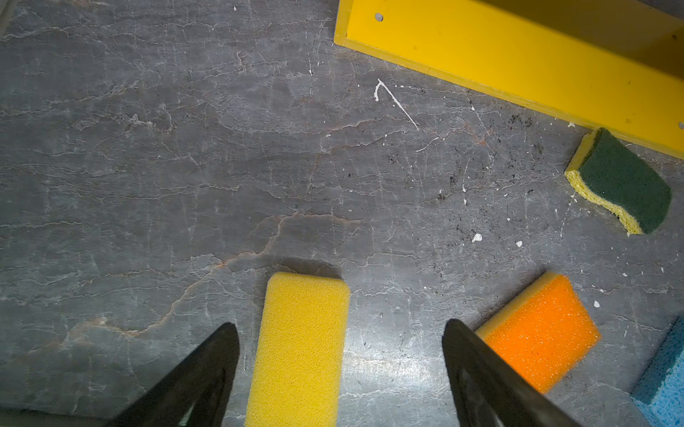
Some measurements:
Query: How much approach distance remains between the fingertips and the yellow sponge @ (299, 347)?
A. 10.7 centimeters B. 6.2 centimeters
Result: B
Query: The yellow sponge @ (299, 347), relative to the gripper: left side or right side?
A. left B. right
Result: A
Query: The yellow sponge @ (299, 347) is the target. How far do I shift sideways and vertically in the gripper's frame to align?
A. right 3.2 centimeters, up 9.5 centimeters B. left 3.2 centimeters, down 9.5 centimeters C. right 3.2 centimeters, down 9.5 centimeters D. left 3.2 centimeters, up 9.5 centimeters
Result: B
